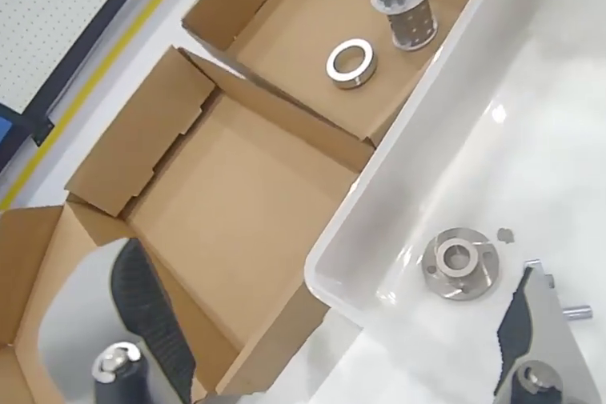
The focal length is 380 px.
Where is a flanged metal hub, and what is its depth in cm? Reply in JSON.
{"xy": [457, 260], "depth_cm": 28.8}
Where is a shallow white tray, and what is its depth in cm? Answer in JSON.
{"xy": [419, 99], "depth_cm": 25.0}
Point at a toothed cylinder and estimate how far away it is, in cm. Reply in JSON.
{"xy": [408, 13], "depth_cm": 33.5}
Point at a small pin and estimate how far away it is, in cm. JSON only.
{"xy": [579, 311], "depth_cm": 25.1}
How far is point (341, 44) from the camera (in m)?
0.389
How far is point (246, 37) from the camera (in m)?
0.474
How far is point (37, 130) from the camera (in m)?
1.694
